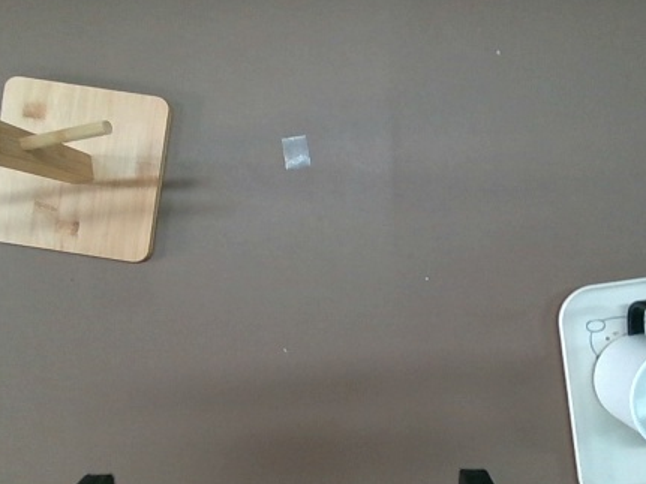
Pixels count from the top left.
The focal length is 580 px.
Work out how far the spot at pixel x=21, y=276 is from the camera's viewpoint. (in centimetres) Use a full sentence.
From where the picture was taken, the spot at pixel x=21, y=276 is about 57.0 cm away.
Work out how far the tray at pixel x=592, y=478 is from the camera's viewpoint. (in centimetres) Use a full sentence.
From where the picture was taken, the tray at pixel x=592, y=478 is about 55.0 cm away.
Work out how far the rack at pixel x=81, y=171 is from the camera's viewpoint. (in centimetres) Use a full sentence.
From where the picture was taken, the rack at pixel x=81, y=171 is about 53.8 cm away.
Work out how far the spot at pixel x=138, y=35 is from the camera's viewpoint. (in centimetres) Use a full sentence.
From where the picture was taken, the spot at pixel x=138, y=35 is about 57.2 cm away.
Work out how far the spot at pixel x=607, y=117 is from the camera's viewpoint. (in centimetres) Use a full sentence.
From where the picture was taken, the spot at pixel x=607, y=117 is about 56.0 cm away.
